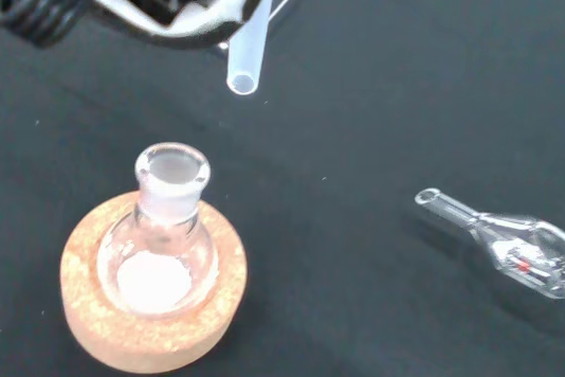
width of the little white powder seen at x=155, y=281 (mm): 30
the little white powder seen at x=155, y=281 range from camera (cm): 27.2
